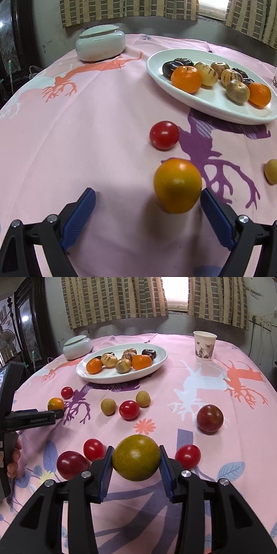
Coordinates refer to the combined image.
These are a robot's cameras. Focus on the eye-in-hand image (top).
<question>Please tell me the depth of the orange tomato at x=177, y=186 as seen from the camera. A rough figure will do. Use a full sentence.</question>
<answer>The orange tomato at x=177, y=186 has a depth from the camera of 9 centimetres.</answer>
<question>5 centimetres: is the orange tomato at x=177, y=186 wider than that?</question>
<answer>no</answer>
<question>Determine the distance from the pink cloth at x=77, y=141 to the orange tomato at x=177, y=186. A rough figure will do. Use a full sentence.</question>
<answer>Measured point to point, the pink cloth at x=77, y=141 and the orange tomato at x=177, y=186 are 12 centimetres apart.</answer>
